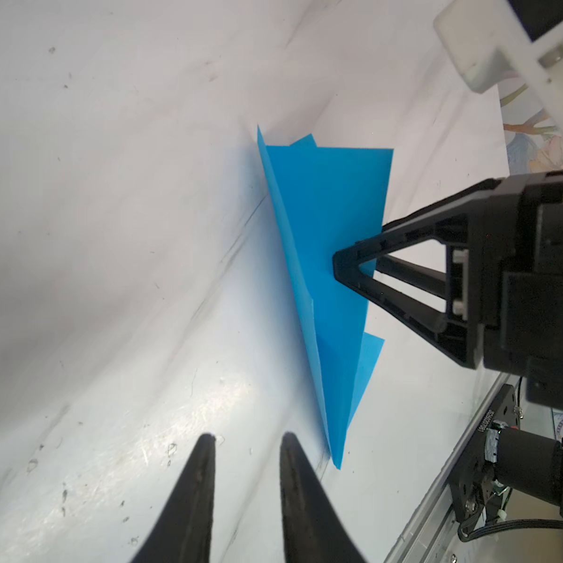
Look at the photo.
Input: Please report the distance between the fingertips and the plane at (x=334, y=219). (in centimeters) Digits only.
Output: 12.9
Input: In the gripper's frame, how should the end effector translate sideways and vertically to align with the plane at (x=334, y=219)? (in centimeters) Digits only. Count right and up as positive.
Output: 5.1, 3.3
